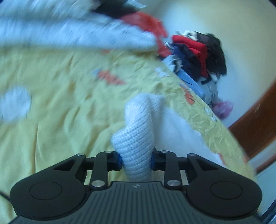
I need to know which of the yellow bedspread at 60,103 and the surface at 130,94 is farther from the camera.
surface at 130,94
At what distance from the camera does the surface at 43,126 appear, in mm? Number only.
146
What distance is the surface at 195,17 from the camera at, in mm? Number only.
1690
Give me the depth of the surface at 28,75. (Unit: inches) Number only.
6.8
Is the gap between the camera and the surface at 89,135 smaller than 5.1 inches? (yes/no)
no
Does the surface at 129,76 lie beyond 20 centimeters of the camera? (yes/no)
yes
